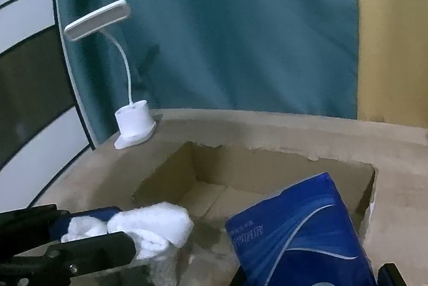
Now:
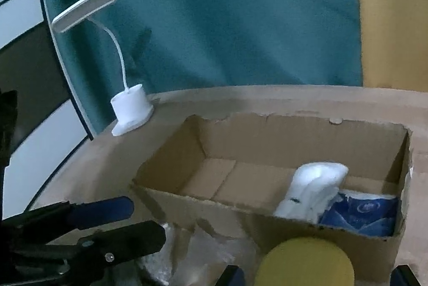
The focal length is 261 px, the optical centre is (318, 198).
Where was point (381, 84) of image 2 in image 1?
[374, 117]
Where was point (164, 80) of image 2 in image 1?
[169, 96]
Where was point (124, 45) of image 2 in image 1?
[133, 58]
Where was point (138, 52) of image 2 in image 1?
[146, 66]
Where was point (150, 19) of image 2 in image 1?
[158, 35]
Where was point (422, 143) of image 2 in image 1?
[407, 178]
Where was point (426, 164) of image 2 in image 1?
[410, 198]
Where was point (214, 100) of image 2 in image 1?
[215, 121]
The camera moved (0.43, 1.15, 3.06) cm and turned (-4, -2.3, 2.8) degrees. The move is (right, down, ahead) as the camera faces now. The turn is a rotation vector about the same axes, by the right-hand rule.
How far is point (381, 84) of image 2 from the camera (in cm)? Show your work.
Match in image 1: (374, 117)
Lens distortion: too large to triangulate
Estimated depth ≈ 45.4 cm
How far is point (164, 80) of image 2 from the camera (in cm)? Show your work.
Match in image 1: (169, 96)
Lens distortion: too large to triangulate
Estimated depth ≈ 54.3 cm
